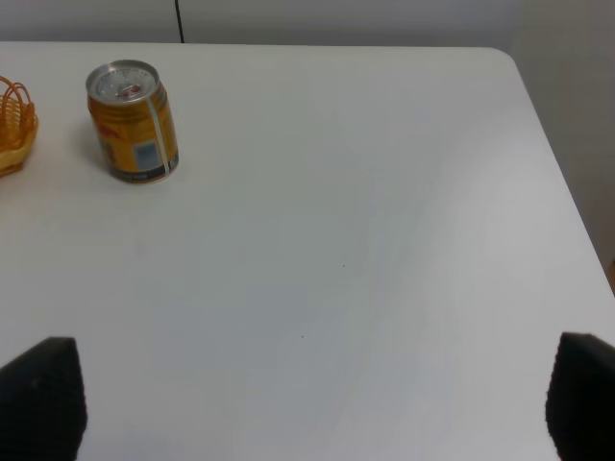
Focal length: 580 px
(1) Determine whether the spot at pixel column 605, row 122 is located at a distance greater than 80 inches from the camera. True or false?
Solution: false
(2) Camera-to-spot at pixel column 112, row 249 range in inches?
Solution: about 19.3 inches
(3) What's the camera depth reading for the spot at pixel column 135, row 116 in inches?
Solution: about 18.9 inches
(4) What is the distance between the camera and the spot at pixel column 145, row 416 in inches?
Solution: about 15.6 inches
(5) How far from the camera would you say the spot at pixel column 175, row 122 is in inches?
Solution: about 23.8 inches
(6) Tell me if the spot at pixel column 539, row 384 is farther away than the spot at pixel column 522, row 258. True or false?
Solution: false
